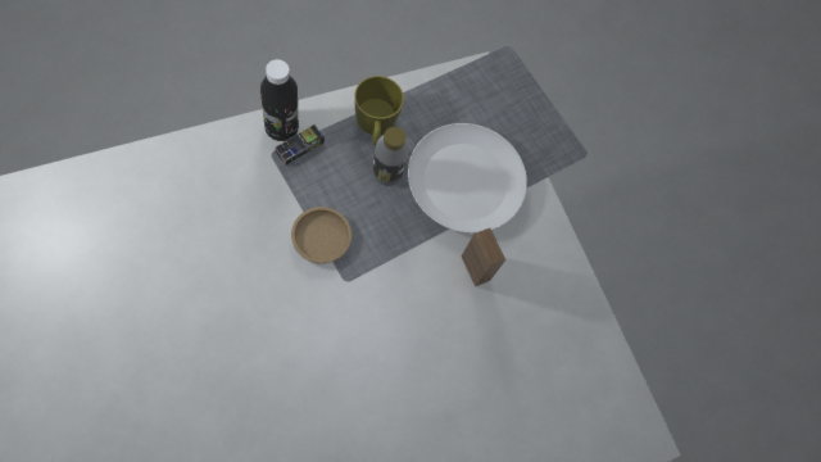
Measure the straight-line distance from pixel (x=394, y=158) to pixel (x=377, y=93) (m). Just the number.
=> 0.156
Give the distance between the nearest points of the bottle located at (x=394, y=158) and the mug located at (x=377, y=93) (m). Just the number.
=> 0.009
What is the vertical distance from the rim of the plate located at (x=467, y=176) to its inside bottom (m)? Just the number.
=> 0.018
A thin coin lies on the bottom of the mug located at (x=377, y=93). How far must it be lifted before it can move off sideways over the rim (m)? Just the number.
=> 0.053
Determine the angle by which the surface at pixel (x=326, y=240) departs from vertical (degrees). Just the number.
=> 90
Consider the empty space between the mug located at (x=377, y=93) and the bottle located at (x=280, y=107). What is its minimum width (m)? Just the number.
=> 0.083
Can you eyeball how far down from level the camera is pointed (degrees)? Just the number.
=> 67
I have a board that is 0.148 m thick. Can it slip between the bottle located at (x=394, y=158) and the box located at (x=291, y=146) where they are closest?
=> No
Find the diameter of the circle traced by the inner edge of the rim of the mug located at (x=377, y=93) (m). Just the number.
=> 0.068
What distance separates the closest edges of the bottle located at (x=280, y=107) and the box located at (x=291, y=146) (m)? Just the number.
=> 0.006
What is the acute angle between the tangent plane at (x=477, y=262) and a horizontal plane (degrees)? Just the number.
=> 90
